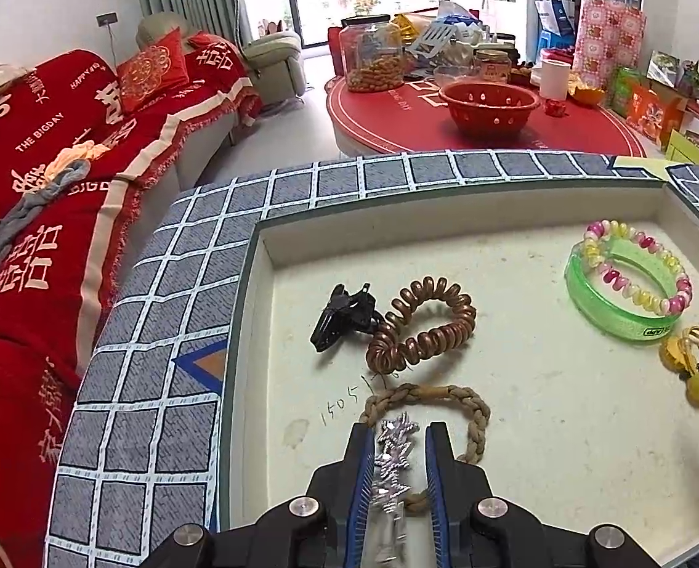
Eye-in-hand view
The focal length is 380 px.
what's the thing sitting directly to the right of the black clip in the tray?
a brown coiled hair tie
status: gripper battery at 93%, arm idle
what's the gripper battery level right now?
the gripper battery is at 93%.
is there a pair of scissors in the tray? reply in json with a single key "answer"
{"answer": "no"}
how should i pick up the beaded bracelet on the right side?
grip it gently by a few beads and lift slowly so the string doesn't snap.
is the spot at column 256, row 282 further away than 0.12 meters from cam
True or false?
true
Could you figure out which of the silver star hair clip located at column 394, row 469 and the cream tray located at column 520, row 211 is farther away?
cream tray
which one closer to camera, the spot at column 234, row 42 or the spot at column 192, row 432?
spot at column 192, row 432
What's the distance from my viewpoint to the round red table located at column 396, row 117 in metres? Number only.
0.731
